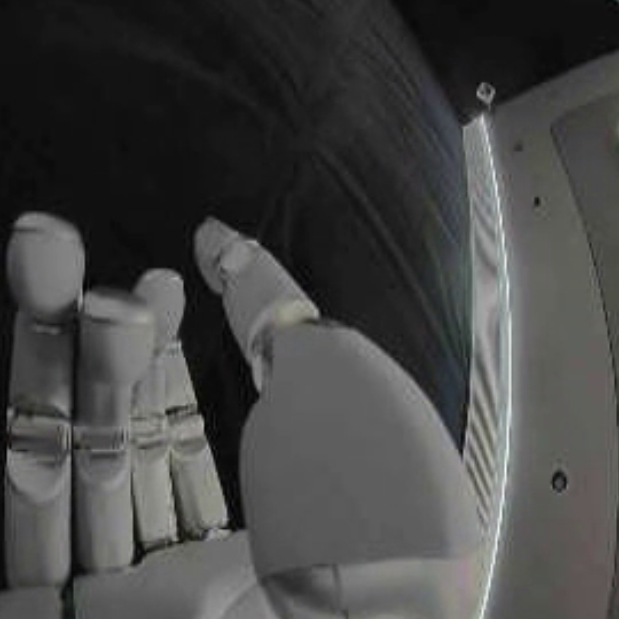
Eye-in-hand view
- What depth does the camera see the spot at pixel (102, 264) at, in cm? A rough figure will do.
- 48 centimetres.
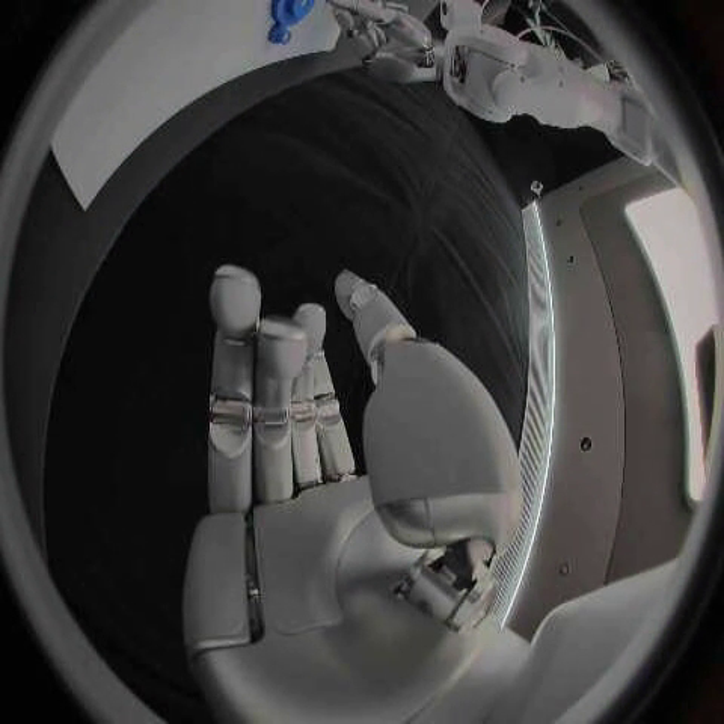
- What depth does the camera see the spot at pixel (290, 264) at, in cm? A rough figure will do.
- 57 centimetres.
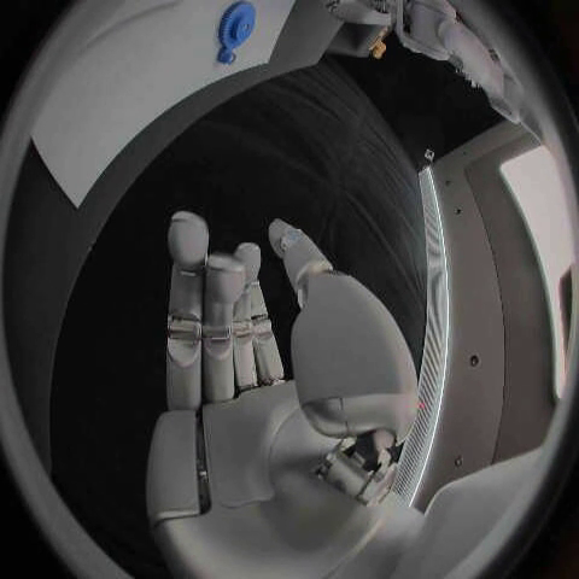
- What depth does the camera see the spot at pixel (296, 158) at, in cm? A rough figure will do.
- 76 centimetres.
